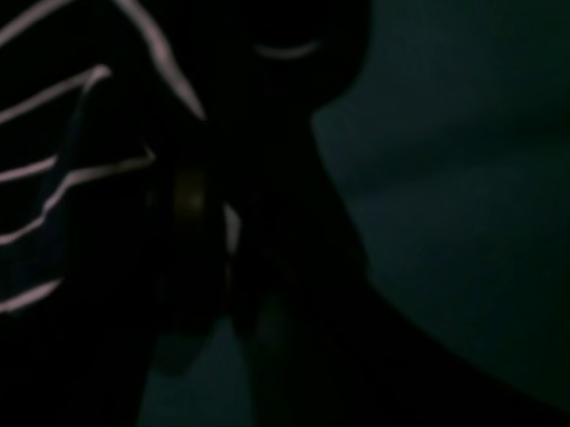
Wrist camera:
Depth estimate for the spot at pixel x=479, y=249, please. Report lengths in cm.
11.1 cm.
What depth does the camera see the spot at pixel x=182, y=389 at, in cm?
14.3 cm.
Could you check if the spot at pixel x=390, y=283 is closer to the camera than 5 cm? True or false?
False.
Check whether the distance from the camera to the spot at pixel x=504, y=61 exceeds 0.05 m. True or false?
True.
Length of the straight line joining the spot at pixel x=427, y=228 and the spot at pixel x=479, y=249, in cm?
1.2 cm.
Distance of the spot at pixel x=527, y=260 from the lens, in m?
0.108 m.
